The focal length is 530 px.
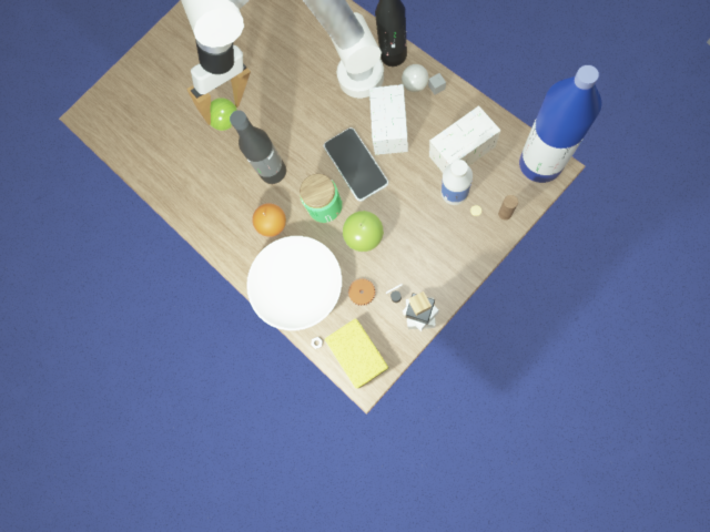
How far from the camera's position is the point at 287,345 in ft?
6.015

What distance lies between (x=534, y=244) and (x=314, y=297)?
3.363 ft

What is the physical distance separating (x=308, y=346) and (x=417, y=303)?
27.7 cm

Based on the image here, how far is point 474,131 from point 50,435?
69.18 inches

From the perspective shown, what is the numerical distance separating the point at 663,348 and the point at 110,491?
1.873m

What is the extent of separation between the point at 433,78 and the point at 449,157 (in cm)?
21.3

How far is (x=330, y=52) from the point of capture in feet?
3.941

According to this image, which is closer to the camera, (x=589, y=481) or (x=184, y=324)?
(x=589, y=481)

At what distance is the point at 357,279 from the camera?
3.482 ft

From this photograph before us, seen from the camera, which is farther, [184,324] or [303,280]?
[184,324]

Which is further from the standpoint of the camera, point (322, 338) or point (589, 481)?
point (589, 481)

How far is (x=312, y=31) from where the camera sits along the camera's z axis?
122.0 cm

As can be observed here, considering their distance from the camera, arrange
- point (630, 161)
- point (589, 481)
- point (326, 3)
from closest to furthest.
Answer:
point (326, 3), point (589, 481), point (630, 161)

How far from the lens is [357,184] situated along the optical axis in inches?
43.73

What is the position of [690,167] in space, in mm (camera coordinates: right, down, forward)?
(1142, -334, 1810)

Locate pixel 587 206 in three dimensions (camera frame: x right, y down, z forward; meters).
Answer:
(0.796, -0.203, 1.822)

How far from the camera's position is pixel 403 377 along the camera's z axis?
176.3 cm

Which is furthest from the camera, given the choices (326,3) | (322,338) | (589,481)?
(589,481)

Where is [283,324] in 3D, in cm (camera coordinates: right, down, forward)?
(-13.9, 11.3, 103.0)

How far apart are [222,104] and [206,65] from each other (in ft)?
0.549

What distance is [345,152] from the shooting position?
113.1 cm

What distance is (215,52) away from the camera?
87.7 cm

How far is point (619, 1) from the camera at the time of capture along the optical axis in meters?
1.985
